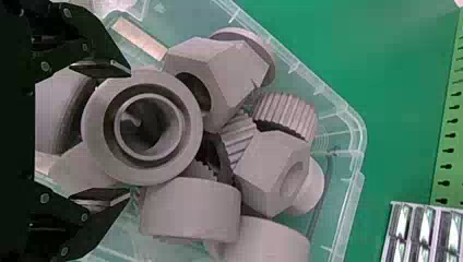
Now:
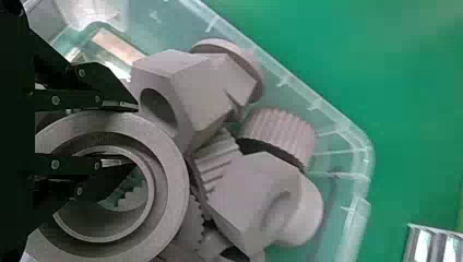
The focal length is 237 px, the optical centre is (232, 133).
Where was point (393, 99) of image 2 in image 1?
[379, 91]
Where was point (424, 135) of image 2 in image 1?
[404, 124]
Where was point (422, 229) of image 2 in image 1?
[402, 205]
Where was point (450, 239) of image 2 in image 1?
[427, 212]
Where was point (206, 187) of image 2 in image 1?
[231, 158]
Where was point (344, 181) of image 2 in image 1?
[341, 158]
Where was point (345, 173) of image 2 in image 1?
[343, 150]
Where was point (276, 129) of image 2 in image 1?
[285, 111]
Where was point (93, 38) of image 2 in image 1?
[113, 26]
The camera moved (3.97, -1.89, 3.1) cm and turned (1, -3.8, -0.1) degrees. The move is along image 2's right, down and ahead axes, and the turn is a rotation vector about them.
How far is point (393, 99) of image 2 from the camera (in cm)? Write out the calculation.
Match in image 1: (379, 91)
Lens distortion: small
With the camera's turn undone = (379, 91) rotated by (-1, 3.8, 0.1) degrees = (401, 94)
Disparity in x = 401 - 393 = 8 px, too small to triangulate
Estimated depth ≈ 53.7 cm
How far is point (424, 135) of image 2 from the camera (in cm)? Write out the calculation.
Match in image 1: (404, 124)
Lens distortion: small
With the camera's turn undone = (404, 124) rotated by (-1, 3.8, 0.1) degrees = (429, 128)
Disparity in y = 128 - 135 = -7 px, too small to triangulate
Estimated depth ≈ 55.6 cm
